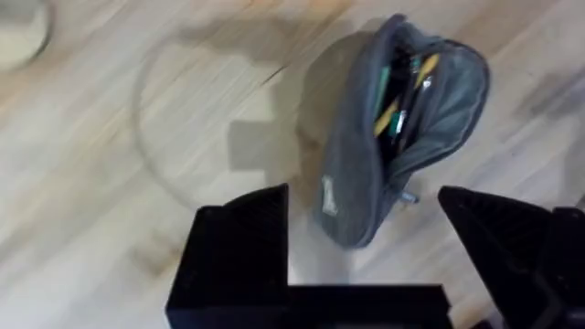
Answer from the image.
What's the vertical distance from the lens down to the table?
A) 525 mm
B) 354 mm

B) 354 mm

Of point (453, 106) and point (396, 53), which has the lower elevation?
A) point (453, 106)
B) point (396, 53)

B) point (396, 53)

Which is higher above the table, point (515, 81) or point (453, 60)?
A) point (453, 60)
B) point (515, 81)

A) point (453, 60)

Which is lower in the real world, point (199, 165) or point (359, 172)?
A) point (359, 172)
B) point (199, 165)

B) point (199, 165)

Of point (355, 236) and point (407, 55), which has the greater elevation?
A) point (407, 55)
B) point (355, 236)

B) point (355, 236)

